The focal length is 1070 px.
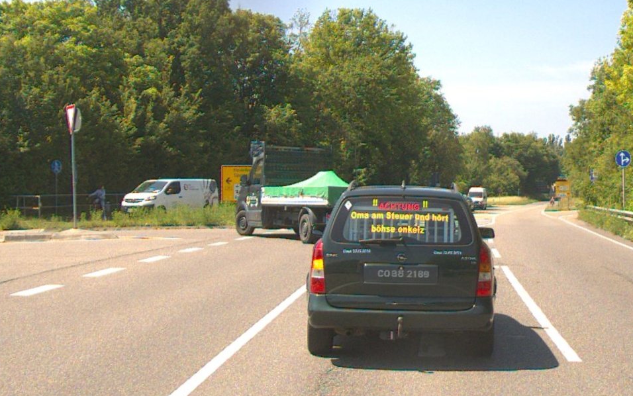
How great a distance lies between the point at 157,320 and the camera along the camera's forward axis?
11668mm

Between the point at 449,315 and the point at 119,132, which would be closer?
the point at 449,315

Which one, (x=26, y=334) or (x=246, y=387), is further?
(x=26, y=334)

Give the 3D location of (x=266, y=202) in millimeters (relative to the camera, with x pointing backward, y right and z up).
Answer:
(-28960, -1314, -113)

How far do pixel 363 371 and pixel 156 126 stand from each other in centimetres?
5051

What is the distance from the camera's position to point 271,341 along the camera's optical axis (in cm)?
1016

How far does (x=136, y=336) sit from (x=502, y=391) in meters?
4.10

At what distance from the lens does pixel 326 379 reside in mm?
8391

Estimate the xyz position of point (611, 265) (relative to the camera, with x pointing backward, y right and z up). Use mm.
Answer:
(-20191, 5671, -1255)

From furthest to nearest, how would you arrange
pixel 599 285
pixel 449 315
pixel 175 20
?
pixel 175 20, pixel 599 285, pixel 449 315

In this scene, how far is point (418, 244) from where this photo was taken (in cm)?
868

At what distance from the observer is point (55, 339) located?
10.2 metres

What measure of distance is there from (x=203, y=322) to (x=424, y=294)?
3.53 m

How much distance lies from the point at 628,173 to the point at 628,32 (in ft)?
21.7

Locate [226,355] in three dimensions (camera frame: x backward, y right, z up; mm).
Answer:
(-9359, -769, -1286)

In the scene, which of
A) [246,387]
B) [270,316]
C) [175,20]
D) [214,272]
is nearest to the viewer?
[246,387]

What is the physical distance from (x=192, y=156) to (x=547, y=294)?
48.8m

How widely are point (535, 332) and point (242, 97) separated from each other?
213ft

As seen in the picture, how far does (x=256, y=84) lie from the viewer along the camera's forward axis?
7838 cm

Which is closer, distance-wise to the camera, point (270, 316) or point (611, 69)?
point (270, 316)

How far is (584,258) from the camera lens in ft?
72.1

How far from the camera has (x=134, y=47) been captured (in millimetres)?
62893

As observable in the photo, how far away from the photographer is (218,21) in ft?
211
